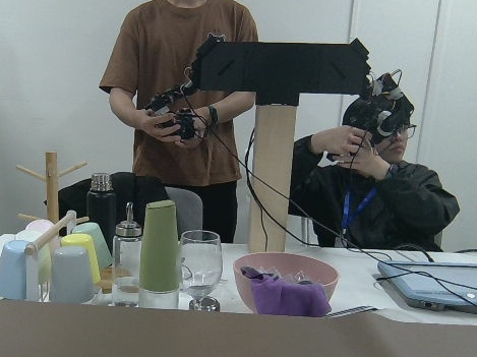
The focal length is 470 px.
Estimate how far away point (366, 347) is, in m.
0.603
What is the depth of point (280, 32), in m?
2.421
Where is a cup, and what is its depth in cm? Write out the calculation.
Position in the image: (72, 285)
Endpoints: (52, 274), (92, 274)
Size in the image = 92 - 52 = 40 px
Physical size ≈ 6.3 cm
Depth = focal length · physical size / size in the image = 470 · 6.3 / 40 = 74.0 cm
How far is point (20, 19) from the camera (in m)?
2.422
